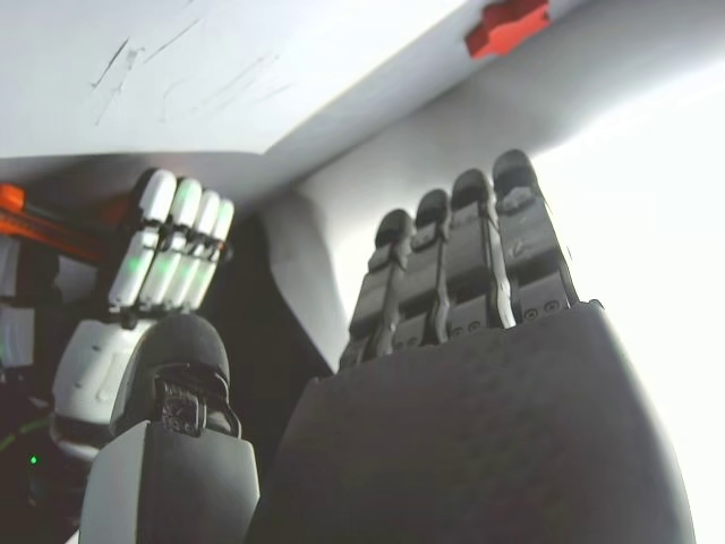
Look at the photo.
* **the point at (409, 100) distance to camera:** 36.5 cm.
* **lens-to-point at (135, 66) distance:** 15.5 cm.
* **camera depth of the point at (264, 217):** 56.9 cm.
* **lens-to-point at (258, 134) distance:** 27.9 cm.
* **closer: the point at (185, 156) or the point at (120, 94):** The point at (120, 94).
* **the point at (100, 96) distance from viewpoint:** 16.4 cm.
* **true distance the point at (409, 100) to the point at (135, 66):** 26.2 cm.
